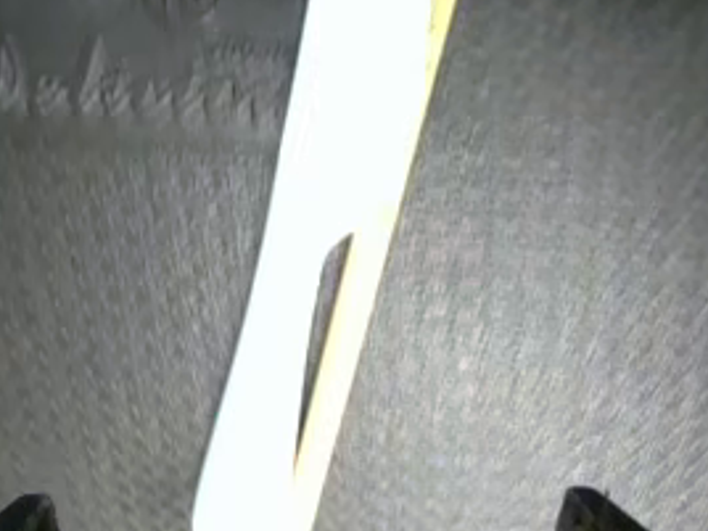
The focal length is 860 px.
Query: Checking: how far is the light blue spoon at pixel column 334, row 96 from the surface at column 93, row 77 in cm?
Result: About 4.5 cm.
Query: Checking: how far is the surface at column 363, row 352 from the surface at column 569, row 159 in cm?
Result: About 5.7 cm.
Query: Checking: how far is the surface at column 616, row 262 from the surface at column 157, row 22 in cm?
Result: About 9.5 cm.
